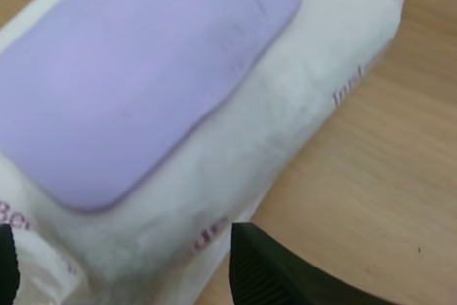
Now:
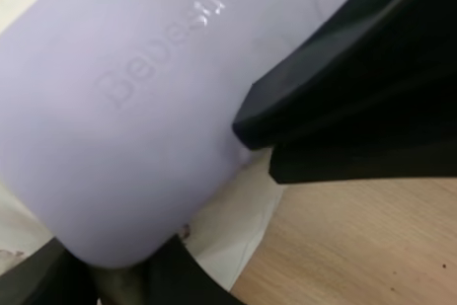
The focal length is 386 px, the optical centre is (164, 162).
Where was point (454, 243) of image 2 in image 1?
[429, 261]
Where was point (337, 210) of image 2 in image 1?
[320, 236]
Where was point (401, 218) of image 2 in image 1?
[378, 241]
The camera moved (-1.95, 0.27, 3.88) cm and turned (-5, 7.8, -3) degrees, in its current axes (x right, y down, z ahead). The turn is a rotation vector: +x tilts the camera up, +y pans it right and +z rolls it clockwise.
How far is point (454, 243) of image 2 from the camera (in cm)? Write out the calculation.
In image 1: (429, 261)
Lens distortion: too large to triangulate
Depth ≈ 14.1 cm
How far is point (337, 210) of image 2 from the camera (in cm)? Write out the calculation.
In image 1: (320, 236)
Lens distortion: small
With the camera's turn undone = (320, 236) rotated by (5, -7.8, 3) degrees = (257, 205)
Shift in x = 257 - 337 = -80 px
Pixels from centre = 257 - 164 = 93 px
Depth = (focal length * move right - pixels from centre * move ahead) / shift = (386 * (-1.95) - 93 * 3.88) / (-80) = (-752.7 - 360.84) / (-80) = -1113.54 / (-80) = 13.9 cm
